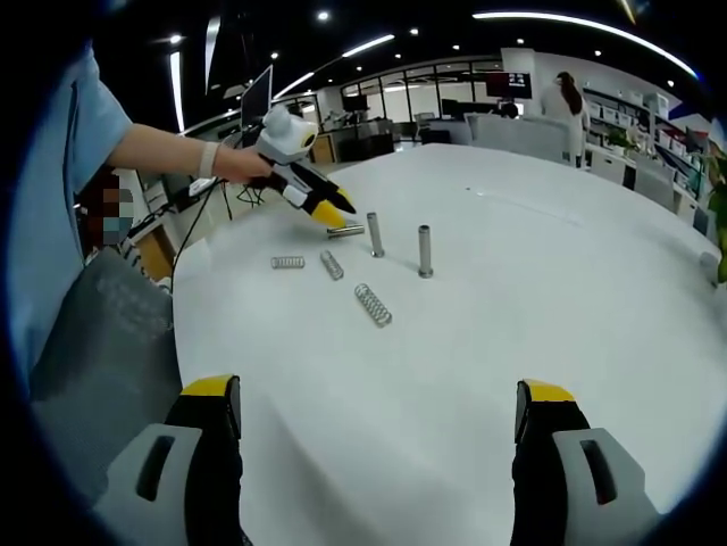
What's the distance to pixel <210, 346> from the camera position? Measure in inches. Round it. Just the number.
9
Which lies at a shorter distance from the camera: pixel <441, 469> or pixel <344, 121>?
pixel <441, 469>
how much further is pixel <235, 347> than pixel <417, 408> from the cam
Measure in inches. Round it. Just the number.
3
need distance pixel <210, 346> to pixel <441, 469>
Measure in inches. Round it. Just the number.
10
Could you estimate how much farther pixel <391, 145> is from the camera than pixel <420, 148>? Measure in inches. Round it. Just the number.
147
